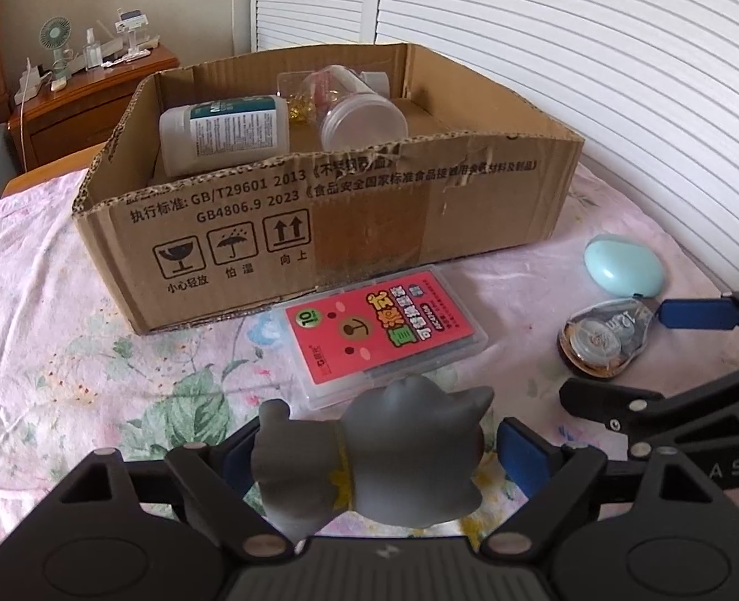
> From the camera, how far is the white bottle @ column 225, row 131? (Unit: metres) Answer in JSON.
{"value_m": 0.231}
> how far between the cardboard box @ column 336, row 218 and the grey cat figurine @ column 392, row 452
(Unit: metres) Answer in JSON.
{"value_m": 0.106}
> Which has the lower depth value, the cardboard box @ column 336, row 218 or the grey cat figurine @ column 392, row 452? Answer in JSON.
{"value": "grey cat figurine"}
> What distance is the floral cloth @ column 57, row 352 from the camera at? (Unit: metres) Answer in JSON.
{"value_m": 0.176}
> How much is the distance from the white bottle @ column 225, row 131 to the floral cloth @ column 57, row 352? (Unit: metres) Answer in JSON.
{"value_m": 0.161}
> What distance separates the surface at column 321, row 74 from the camera? (Unit: metres) Answer in JSON.
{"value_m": 0.275}
> Which is the closer of the two, the surface at column 680, row 206 or the red card case @ column 387, row 335? Answer in JSON.
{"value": "red card case @ column 387, row 335"}
